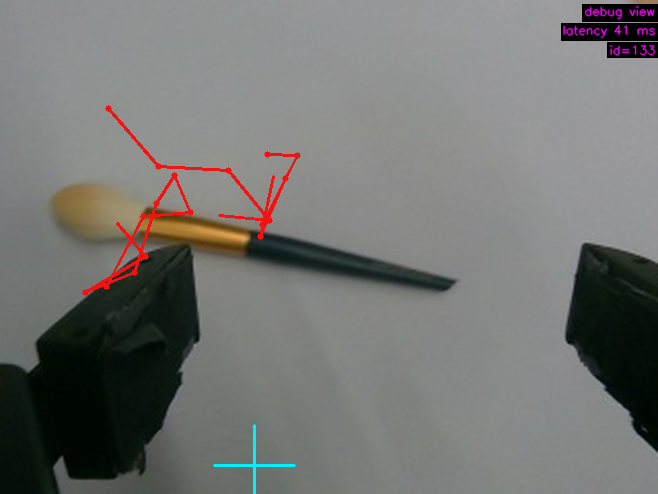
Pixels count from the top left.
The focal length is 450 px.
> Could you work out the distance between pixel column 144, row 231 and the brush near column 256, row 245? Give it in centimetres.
4.7
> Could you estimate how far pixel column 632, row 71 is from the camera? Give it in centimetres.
29.7
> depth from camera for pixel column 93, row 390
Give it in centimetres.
6.3
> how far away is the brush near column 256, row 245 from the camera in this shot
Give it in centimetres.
19.9
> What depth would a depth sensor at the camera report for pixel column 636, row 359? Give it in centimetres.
7.2
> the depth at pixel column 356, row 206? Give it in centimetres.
22.7
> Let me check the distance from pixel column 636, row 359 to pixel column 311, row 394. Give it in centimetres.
14.6
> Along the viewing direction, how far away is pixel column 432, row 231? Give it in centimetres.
23.2
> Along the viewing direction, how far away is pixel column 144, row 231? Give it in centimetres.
19.1
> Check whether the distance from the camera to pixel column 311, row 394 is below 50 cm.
Yes
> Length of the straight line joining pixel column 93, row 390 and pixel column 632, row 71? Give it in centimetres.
36.3
